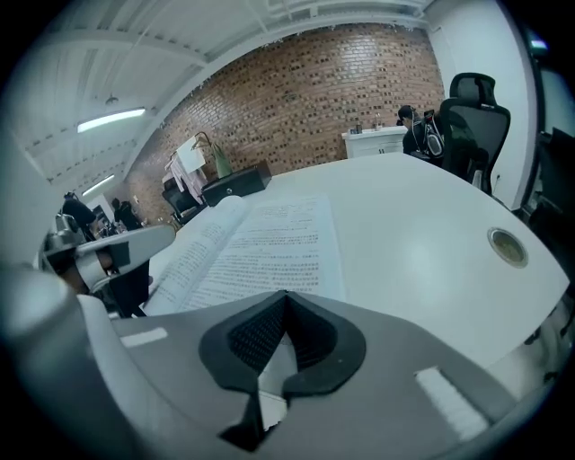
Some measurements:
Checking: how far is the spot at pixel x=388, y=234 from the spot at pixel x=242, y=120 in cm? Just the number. 240.8
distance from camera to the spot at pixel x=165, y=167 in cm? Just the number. 177.1
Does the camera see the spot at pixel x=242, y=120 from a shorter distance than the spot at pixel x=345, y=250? No
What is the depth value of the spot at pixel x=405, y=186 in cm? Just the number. 20.2
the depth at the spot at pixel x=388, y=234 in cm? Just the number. 13.4
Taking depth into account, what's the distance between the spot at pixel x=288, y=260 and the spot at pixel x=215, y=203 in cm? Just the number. 43.6
